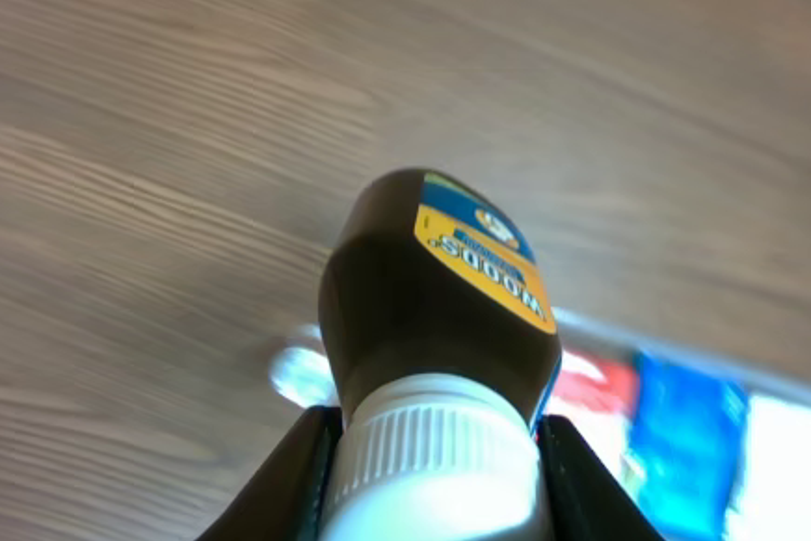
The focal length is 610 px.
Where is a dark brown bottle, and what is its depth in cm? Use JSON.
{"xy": [434, 300], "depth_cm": 10.2}
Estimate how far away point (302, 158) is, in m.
0.457
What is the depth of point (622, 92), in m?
0.502
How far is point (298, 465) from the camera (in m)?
0.074
